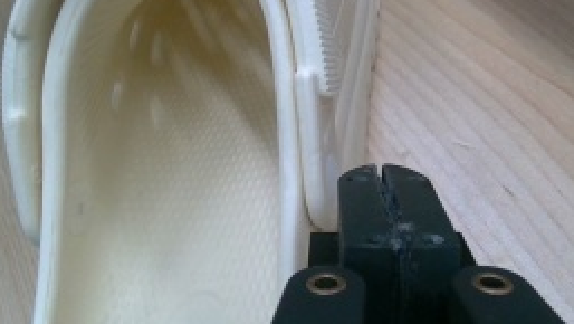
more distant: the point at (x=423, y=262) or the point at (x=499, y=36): The point at (x=499, y=36).
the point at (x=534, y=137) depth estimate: 17 centimeters.
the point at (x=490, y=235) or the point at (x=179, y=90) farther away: The point at (x=179, y=90).
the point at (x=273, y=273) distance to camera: 18 centimeters.
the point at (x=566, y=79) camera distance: 18 centimeters.
